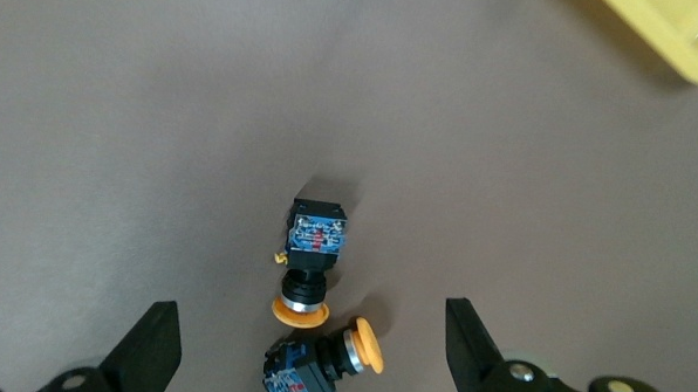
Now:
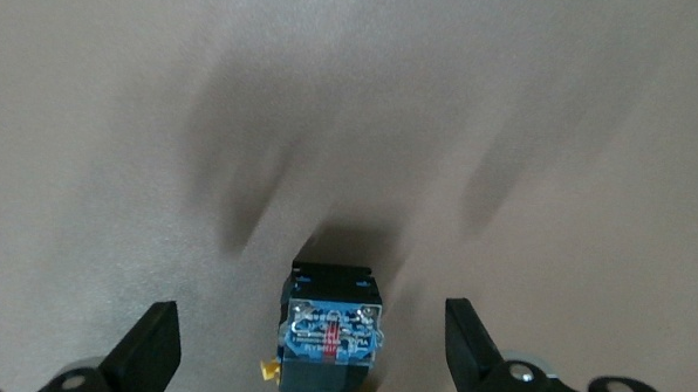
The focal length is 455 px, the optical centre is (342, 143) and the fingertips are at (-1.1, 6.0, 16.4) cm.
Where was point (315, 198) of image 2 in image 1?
[309, 160]
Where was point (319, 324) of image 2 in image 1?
[312, 229]
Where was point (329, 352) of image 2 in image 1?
[316, 245]
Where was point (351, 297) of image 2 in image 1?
[330, 216]
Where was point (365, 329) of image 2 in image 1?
[337, 233]
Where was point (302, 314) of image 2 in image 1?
[303, 223]
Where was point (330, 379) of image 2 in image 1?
[316, 262]
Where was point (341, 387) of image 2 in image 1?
[322, 266]
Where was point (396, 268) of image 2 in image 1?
[355, 204]
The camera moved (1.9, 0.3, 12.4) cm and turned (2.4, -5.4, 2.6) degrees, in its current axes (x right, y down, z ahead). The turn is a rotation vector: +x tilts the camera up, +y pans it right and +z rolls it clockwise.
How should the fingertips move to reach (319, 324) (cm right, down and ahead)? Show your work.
In image 1: (312, 229)
Lens distortion: small
Corrected for the turn = (312, 229) rotated by (-2.4, 5.4, -2.6) degrees = (359, 249)
Shift in y = 249 - 324 = -75 px
Pixels from centre = 249 - 143 = 106 px
Depth = (focal length * move down - pixels from centre * move ahead) / shift = (455 * 0.3 - 106 * 12.4) / (-75) = (136.5 - 1314.4) / (-75) = -1177.9 / (-75) = 15.7 cm
Right of the camera = (x - centre x) * depth / focal length = (319 - 342) * 15.7 / 455 = -0.8 cm
Down from the camera = (y - centre y) * depth / focal length = (324 - 143) * 15.7 / 455 = 6.2 cm
Offset = (right, down, depth) - fingertips = (-0.8, 6.2, 15.7) - (-1.1, 6.0, 16.4) = (0.3, 0.2, -0.7) cm
Between the fingers? yes
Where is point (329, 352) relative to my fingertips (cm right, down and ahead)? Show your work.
In image 1: (316, 245)
Lens distortion: small
Corrected for the turn = (316, 245) rotated by (-2.4, 5.4, -2.6) degrees = (364, 265)
Shift in y = 265 - 352 = -87 px
Pixels from centre = 265 - 143 = 122 px
Depth = (focal length * move down - pixels from centre * move ahead) / shift = (455 * 0.3 - 122 * 12.4) / (-87) = (136.5 - 1512.8) / (-87) = -1376.3 / (-87) = 15.8 cm
Right of the camera = (x - centre x) * depth / focal length = (329 - 342) * 15.8 / 455 = -0.5 cm
Down from the camera = (y - centre y) * depth / focal length = (352 - 143) * 15.8 / 455 = 7.3 cm
Offset = (right, down, depth) - fingertips = (-0.5, 7.3, 15.8) - (-1.1, 6.0, 16.4) = (0.6, 1.3, -0.6) cm
Between the fingers? maybe
